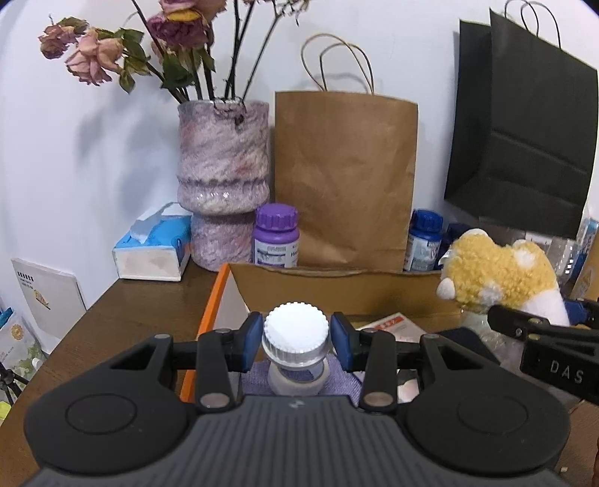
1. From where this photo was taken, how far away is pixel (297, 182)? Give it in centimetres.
38.8 cm
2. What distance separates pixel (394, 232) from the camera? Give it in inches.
15.3 in
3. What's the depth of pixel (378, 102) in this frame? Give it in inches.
12.6 in
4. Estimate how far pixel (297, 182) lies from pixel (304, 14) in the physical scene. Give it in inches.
11.0 in
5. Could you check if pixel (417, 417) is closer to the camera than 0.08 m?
yes
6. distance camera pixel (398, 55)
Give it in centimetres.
34.0 cm
